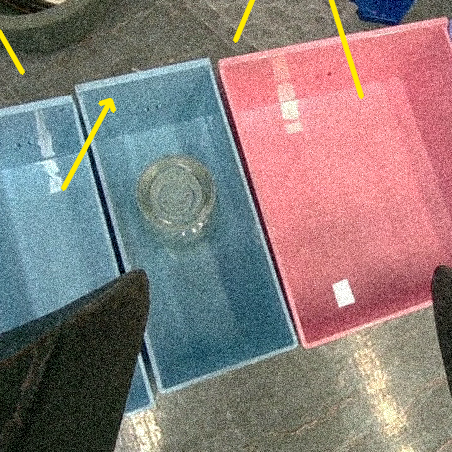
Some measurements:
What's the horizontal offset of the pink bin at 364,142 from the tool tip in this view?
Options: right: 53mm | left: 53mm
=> right: 53mm
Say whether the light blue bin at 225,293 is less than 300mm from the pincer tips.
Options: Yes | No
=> Yes
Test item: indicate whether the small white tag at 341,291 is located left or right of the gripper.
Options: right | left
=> right
